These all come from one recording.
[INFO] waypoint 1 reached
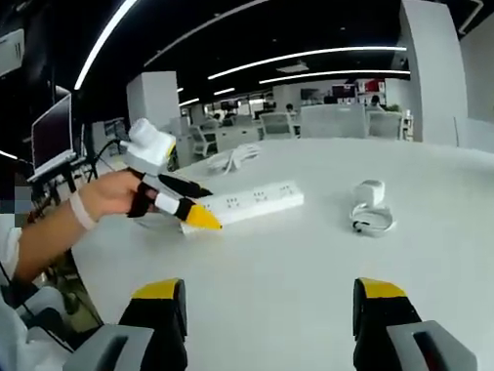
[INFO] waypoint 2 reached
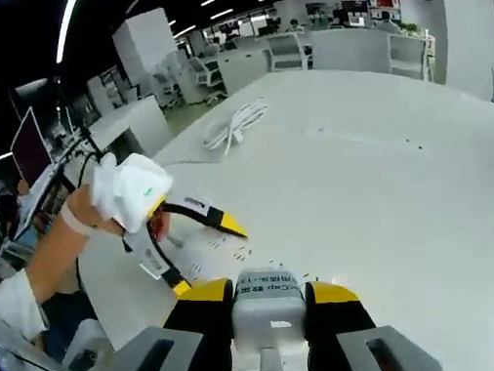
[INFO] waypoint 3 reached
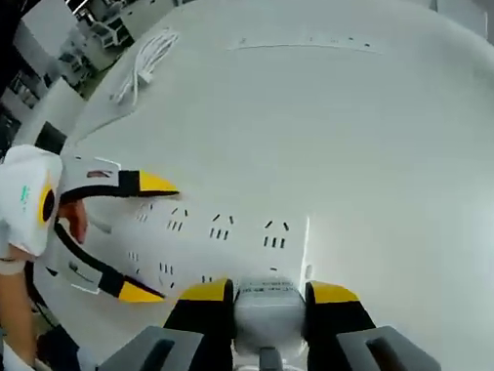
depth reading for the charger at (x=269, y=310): 0.08 metres.
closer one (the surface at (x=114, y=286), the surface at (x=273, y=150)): The surface at (x=114, y=286).
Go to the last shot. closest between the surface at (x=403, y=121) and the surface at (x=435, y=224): The surface at (x=435, y=224).
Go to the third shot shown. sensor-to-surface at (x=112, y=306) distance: 0.19 metres.
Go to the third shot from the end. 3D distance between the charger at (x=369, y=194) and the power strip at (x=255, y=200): 0.18 metres.
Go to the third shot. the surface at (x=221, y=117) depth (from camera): 0.25 metres.
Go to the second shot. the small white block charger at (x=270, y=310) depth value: 0.08 metres.
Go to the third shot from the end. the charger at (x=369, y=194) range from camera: 0.27 metres.
